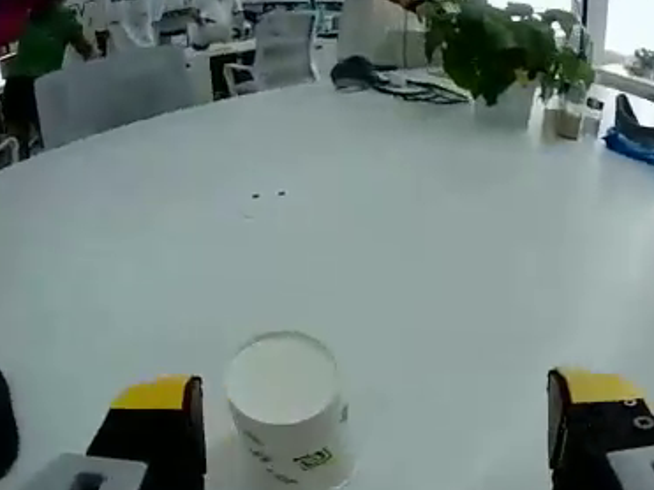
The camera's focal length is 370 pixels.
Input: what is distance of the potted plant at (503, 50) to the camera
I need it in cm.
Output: 58.7 centimeters or so.
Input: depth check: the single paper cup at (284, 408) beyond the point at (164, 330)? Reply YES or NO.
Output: NO
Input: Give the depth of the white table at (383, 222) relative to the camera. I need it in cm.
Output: Close to 41.4 centimeters.
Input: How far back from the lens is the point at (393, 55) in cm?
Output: I'd estimate 135.9 centimeters.
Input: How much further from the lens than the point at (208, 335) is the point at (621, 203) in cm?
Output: by 14.2 centimeters
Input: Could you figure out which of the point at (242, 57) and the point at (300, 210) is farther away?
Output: The point at (242, 57) is the more distant one.
